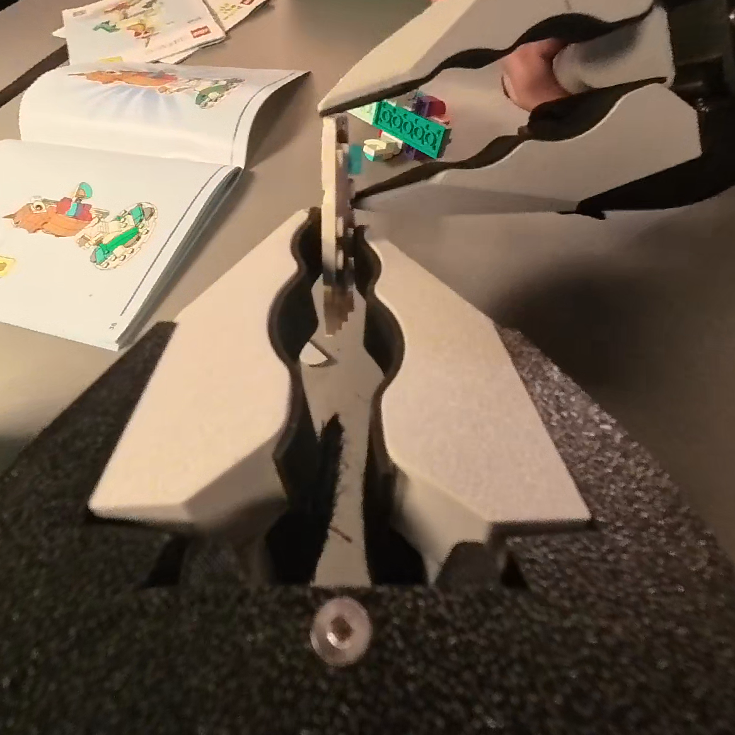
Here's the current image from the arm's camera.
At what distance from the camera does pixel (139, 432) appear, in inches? Approx. 3.0 in.
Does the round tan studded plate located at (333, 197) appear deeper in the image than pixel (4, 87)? No.
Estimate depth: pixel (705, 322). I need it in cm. Approx. 20.2 cm.
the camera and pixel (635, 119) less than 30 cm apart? Yes.
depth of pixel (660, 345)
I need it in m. Approx. 0.198 m.
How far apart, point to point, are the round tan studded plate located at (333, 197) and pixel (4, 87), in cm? Approx. 42.4 cm.
